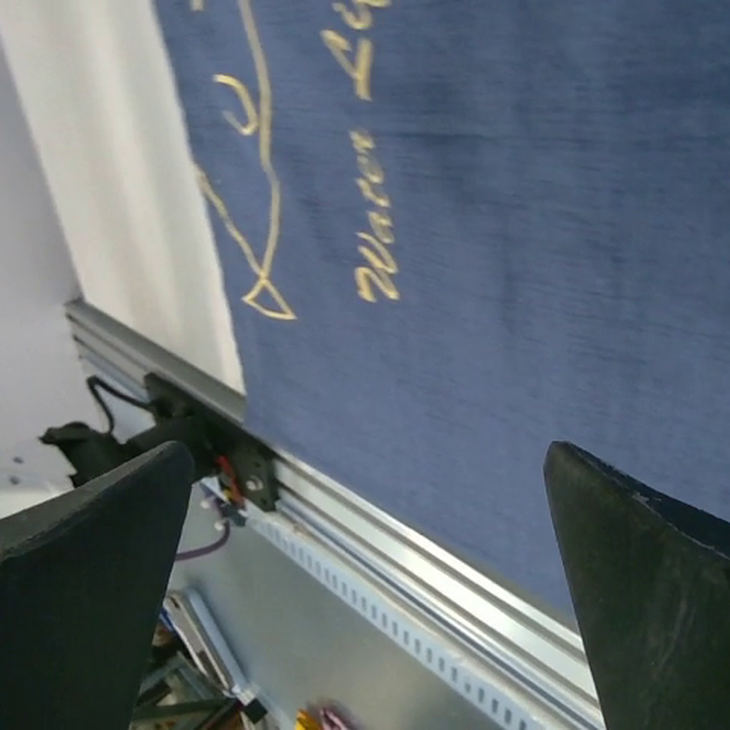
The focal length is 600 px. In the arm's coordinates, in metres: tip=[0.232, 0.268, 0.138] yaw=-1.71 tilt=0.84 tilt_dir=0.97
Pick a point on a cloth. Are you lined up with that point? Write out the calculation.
Cloth: pixel (514, 227)
Where the gripper would land if lowered straight down: (592, 311)
Error right in the picture ~ -0.037 m
Error up in the picture ~ 0.024 m
Picture right, in the arm's axes = (cos(yaw), sin(yaw)) = (cos(-1.71), sin(-1.71)) = (-0.139, -0.990)
Picture up, in the arm's axes = (-sin(yaw), cos(yaw)) = (0.990, -0.139)
Move = error right * picture right + error up * picture up = -0.037 * (-0.139, -0.990) + 0.024 * (0.990, -0.139) = (0.029, 0.033) m
New position = tip + move = (0.232, 0.268) + (0.029, 0.033) = (0.261, 0.301) m
Length of the move = sqrt(0.029**2 + 0.033**2) = 0.044 m
Lined up (within 0.02 m)? 0.044 >= 0.02, so no
